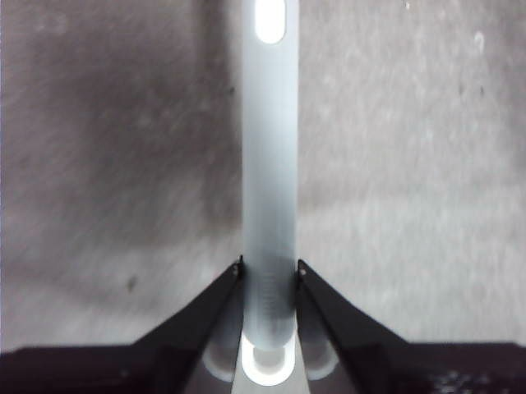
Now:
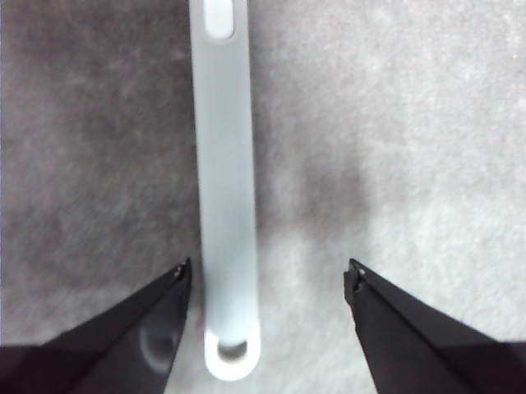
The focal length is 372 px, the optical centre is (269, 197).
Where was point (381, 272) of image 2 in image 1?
[335, 246]
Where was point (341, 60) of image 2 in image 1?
[304, 108]
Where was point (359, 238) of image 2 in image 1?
[319, 222]
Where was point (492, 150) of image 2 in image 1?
[408, 166]
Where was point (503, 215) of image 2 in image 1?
[418, 210]
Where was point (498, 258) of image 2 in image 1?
[416, 239]
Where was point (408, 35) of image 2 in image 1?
[347, 92]
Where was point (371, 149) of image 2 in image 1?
[325, 165]
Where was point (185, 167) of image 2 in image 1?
[207, 174]
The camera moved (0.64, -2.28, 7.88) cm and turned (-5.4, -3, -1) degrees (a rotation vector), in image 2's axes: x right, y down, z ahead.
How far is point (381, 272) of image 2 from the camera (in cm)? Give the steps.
Match in image 1: (335, 246)
Lens distortion: small
Without the rotation = (335, 246) rotated by (5.4, 3, 1) degrees = (354, 212)
Shift in y = 212 - 272 = -60 px
Pixels from centre = 212 - 197 = 15 px
Depth = (focal length * move down - pixels from centre * move ahead) / shift = (372 * (-2.28) - 15 * 7.88) / (-60) = (-848.16 - 118.2) / (-60) = -966.36 / (-60) = 16.1 cm
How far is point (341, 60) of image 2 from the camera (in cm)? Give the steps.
Match in image 1: (304, 108)
Lens distortion: small
Without the rotation = (304, 108) rotated by (5.4, 3, 1) degrees = (327, 70)
Shift in x = 327 - 341 = -14 px
Pixels from centre = 327 - 269 = 58 px
Depth = (focal length * move right - pixels from centre * move ahead) / shift = (372 * 0.64 - 58 * 7.88) / (-14) = (238.08 - 457.04) / (-14) = -218.96 / (-14) = 15.6 cm
